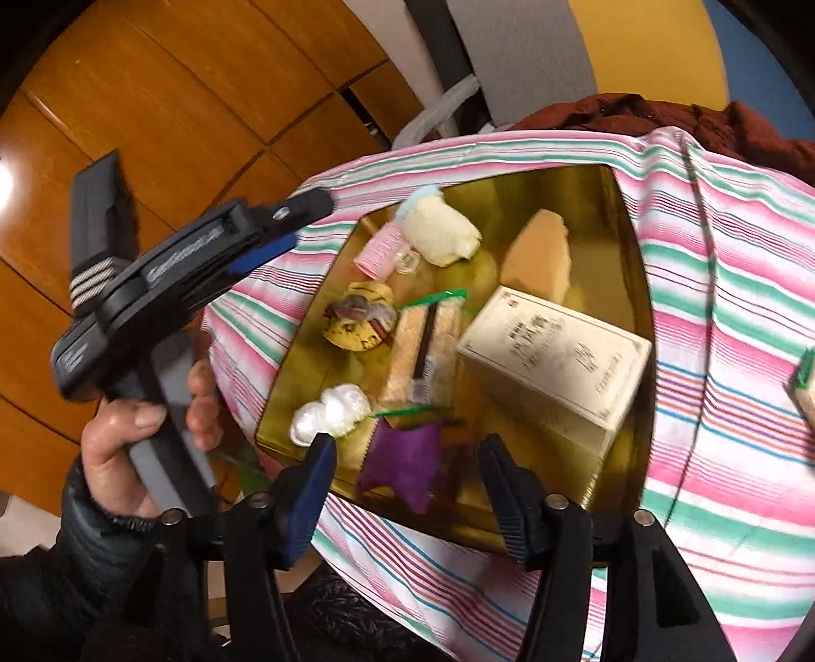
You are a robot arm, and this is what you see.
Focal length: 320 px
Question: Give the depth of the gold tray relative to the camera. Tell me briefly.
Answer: I'd estimate 15.3cm.

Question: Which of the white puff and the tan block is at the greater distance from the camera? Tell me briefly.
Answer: Looks like the white puff.

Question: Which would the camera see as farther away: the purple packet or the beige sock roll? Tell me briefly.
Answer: the beige sock roll

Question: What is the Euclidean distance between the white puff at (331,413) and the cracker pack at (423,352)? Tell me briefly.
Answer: approx 8.5cm

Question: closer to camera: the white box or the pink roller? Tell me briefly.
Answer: The white box.

